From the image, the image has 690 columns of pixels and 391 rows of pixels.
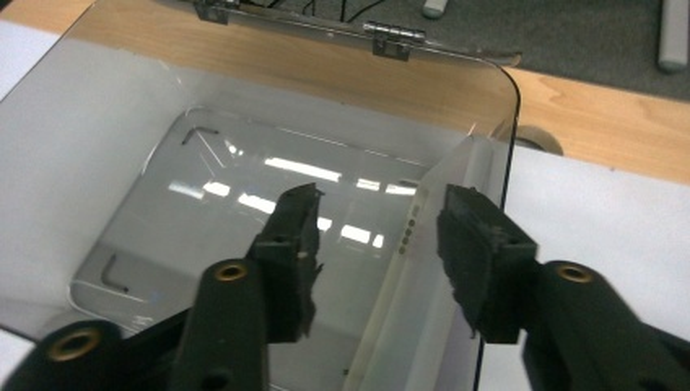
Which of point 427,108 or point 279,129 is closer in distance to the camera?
point 427,108

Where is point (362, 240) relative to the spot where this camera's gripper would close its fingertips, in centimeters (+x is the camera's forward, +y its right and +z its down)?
(12.0, 0.3, 2.3)

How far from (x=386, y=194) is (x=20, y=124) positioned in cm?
20.5

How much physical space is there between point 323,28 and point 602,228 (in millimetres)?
216

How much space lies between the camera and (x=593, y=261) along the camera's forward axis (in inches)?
8.69

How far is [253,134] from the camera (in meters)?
0.27

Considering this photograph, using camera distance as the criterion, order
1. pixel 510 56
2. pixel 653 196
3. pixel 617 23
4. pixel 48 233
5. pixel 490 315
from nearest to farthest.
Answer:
pixel 490 315
pixel 510 56
pixel 48 233
pixel 653 196
pixel 617 23

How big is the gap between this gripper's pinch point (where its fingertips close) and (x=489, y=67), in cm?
10.4

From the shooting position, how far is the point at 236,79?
0.26 m

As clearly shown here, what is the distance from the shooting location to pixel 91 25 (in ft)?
0.63

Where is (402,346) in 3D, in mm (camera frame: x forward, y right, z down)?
(196, 32, 84)

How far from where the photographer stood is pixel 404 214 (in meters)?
0.24

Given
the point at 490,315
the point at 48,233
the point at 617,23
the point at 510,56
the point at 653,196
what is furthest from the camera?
the point at 617,23

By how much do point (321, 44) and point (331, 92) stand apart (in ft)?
0.21

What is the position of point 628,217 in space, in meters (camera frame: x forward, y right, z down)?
(0.232, 0.188, 0.015)

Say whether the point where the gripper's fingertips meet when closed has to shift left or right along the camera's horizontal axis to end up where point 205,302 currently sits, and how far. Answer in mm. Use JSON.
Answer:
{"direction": "left", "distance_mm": 31}

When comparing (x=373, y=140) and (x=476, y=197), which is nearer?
(x=476, y=197)

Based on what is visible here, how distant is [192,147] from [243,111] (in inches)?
1.88

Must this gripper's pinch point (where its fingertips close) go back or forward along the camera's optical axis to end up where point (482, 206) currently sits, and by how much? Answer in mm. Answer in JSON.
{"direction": "back", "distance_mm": 25}

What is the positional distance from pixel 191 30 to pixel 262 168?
9.8cm

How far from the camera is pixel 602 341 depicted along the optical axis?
4.9cm

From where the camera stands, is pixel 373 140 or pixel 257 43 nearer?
pixel 257 43

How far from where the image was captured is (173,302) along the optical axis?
0.721 feet

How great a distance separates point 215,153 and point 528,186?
226 mm

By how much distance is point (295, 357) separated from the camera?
204 millimetres

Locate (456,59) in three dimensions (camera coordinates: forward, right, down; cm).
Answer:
(17.3, 5.5, -6.6)

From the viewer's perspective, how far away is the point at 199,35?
21.6 cm
